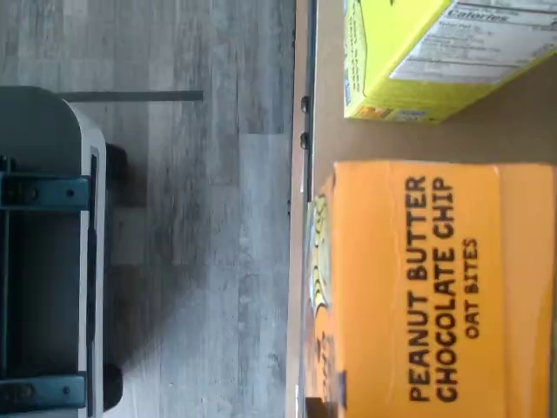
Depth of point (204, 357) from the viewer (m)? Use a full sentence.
Seen from the camera, point (204, 357) lies at a depth of 0.970 m.
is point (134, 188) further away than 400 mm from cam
Yes
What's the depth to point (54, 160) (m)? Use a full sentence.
The camera sees point (54, 160) at a depth of 0.658 m.
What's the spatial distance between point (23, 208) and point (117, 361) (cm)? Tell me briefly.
Straight-line distance, point (23, 208) to point (117, 361): 44.7 cm.
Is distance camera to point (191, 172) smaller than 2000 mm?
Yes
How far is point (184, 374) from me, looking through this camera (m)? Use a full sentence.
The distance between the lens and point (184, 374) is 0.968 m.
